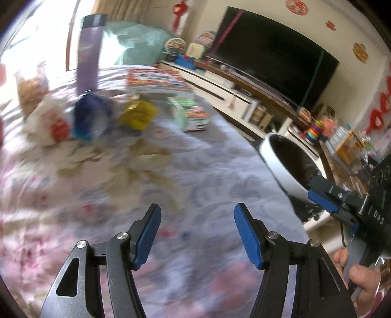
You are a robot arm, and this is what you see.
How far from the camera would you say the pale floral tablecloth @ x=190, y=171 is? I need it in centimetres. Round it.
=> 19 cm
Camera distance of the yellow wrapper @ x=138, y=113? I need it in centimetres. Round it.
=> 20 cm
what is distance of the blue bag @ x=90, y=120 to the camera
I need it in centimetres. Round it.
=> 15 cm
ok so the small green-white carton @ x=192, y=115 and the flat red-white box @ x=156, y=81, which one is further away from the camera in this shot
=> the flat red-white box
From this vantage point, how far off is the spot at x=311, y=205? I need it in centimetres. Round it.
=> 21 cm
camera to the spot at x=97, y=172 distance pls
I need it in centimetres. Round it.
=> 14 cm
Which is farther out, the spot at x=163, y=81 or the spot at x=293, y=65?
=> the spot at x=293, y=65
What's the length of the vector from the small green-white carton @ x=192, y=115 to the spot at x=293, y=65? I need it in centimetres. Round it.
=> 130 cm
